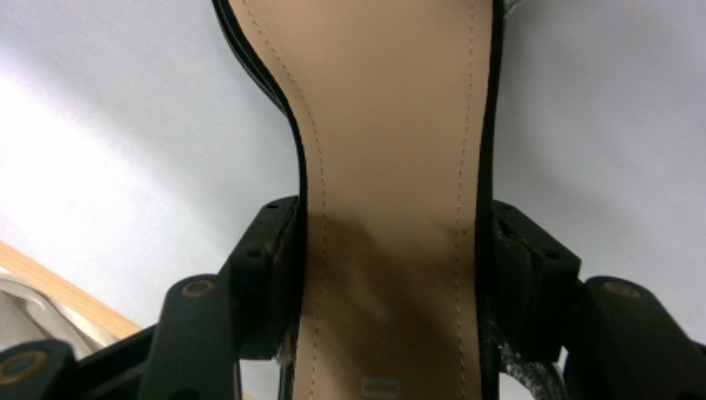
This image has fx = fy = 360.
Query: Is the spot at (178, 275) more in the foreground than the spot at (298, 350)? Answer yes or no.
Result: no
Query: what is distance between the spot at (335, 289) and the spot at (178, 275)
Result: About 10.5 centimetres, straight-line.
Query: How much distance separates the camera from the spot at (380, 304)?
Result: Somewhere near 8.1 centimetres.
